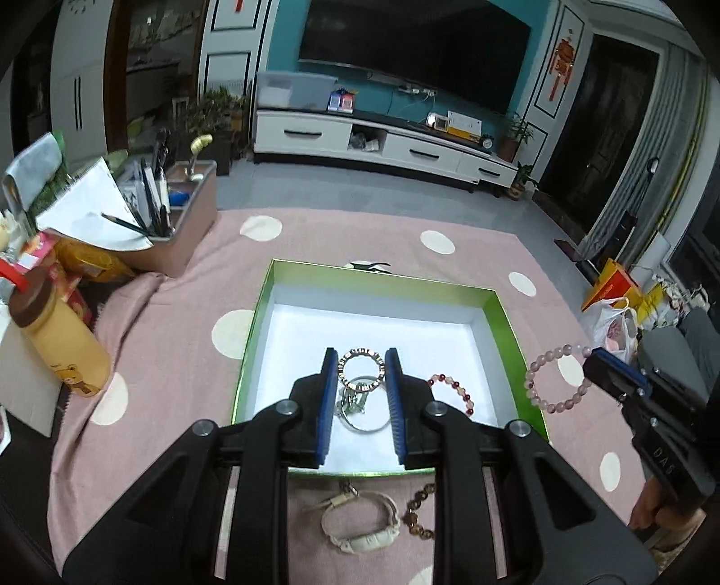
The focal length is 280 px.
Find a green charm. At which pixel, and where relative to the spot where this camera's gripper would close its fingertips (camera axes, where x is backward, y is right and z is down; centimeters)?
(354, 408), offset (-12.5, -0.5, 8.7)

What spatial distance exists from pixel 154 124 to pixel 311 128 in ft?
7.954

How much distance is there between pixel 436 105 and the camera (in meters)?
1.751

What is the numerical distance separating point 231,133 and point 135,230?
1537mm

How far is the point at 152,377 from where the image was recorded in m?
0.222

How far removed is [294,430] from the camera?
0.071 metres

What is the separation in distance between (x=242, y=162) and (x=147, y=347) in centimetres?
173.7

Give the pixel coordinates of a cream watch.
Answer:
(360, 527)

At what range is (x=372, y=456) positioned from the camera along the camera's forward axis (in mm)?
226

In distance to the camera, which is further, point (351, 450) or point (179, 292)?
point (179, 292)

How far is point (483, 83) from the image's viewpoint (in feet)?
5.147

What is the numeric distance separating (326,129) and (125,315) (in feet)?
5.360

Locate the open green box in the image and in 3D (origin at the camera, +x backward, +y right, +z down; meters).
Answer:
(506,324), at (-0.293, 0.174, 0.046)

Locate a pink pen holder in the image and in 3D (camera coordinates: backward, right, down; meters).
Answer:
(176, 217), at (-0.310, -0.251, -0.093)

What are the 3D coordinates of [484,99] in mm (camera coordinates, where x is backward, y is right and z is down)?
(-1677, 994, -1481)

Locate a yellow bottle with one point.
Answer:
[59,345]

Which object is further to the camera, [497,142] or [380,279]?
[497,142]

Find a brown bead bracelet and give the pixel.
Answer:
(418, 513)

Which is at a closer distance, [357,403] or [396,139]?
[357,403]

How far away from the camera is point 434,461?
0.063 metres

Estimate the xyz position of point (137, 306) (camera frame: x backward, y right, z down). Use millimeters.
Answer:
(-259, -273, 26)

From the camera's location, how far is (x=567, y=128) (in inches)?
72.93

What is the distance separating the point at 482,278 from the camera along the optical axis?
0.470 meters
